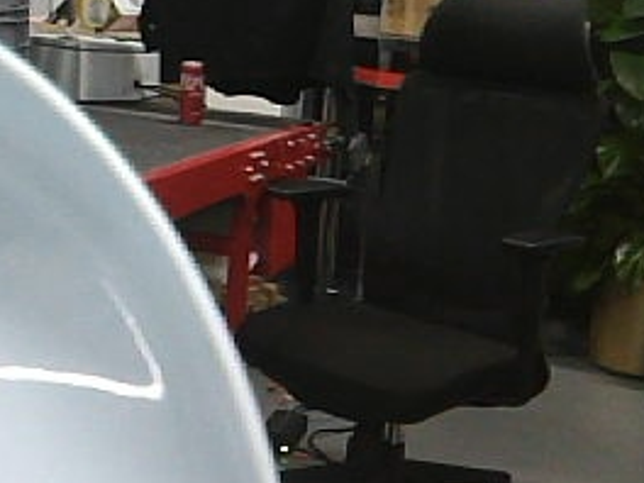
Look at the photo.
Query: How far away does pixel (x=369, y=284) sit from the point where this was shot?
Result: ~260.4 centimeters
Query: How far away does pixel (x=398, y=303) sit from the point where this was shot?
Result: ~255.4 centimeters
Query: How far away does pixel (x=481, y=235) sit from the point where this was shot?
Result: ~242.9 centimeters
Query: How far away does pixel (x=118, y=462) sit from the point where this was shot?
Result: ~15.4 centimeters
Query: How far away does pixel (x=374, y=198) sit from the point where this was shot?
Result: ~274.3 centimeters
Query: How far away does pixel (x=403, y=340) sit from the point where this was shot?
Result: ~235.5 centimeters
